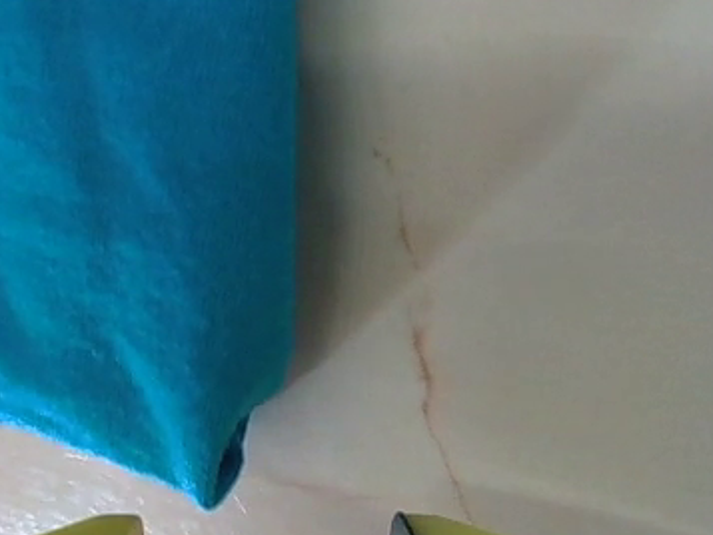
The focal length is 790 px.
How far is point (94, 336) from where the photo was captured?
10.0 centimetres

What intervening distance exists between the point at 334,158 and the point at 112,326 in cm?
3.6

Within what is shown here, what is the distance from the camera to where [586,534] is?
0.10 metres

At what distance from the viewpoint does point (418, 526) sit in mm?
87

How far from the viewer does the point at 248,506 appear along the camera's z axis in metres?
0.13

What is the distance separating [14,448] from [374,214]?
0.09 m

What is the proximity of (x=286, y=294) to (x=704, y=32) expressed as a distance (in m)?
0.05

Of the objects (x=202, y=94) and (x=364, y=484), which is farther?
(x=364, y=484)

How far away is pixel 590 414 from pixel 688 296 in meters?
0.02

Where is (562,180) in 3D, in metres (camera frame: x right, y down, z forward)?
(0.021, -0.009, 0.084)

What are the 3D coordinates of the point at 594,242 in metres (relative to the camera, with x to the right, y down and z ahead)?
(0.025, -0.003, 0.087)

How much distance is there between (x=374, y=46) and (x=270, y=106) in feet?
0.04

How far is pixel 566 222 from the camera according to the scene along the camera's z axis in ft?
0.28

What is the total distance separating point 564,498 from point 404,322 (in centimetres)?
3.1

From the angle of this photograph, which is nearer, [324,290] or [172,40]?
[172,40]

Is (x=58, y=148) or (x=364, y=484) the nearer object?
(x=58, y=148)

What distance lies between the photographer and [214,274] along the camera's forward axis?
3.60 inches

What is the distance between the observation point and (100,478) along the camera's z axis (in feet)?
0.45

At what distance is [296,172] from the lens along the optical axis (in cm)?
9.5

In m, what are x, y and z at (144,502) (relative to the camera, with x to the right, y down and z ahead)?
(-0.038, 0.042, 0.137)

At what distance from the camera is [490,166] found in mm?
86
